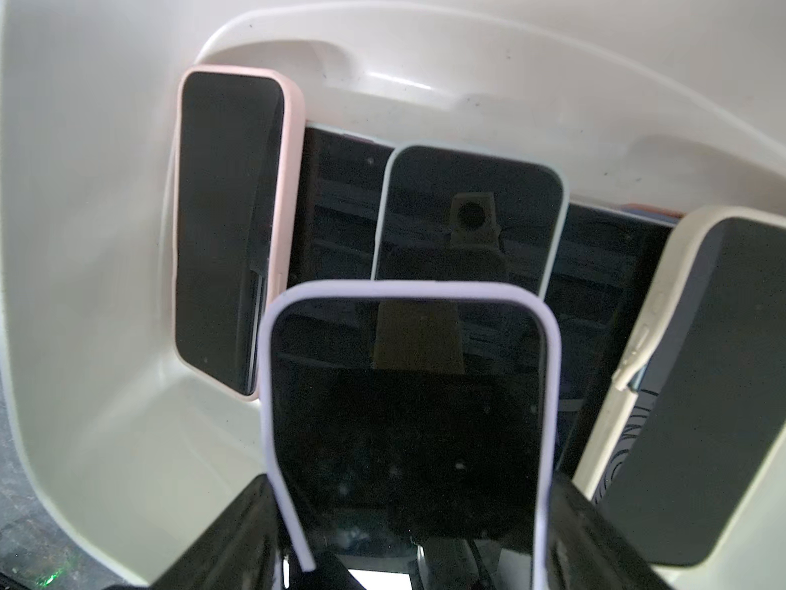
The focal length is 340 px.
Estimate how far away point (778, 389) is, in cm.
13.2
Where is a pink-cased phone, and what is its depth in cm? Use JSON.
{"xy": [293, 115], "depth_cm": 14.6}
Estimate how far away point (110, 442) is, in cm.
19.3
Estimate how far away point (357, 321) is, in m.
0.085
